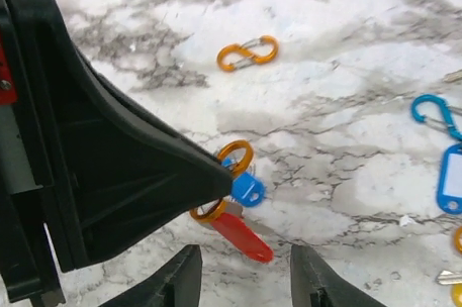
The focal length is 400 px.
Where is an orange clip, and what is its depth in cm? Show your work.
Pixel: (252, 58)
Edges: (216, 62), (278, 45)
Apparent size = sqrt((278 - 216)**2 + (62 - 45)**2) = 64 px
True size ~ 5.3 cm
Distance = focal length * true size / apparent size = 400 * 5.3 / 64 = 33.1 cm
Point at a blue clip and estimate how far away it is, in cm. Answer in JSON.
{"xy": [447, 125], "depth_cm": 27.1}
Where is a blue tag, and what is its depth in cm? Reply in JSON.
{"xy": [458, 174], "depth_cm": 26.1}
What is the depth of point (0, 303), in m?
0.315
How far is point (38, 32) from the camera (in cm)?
9.8
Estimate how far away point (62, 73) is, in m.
0.111
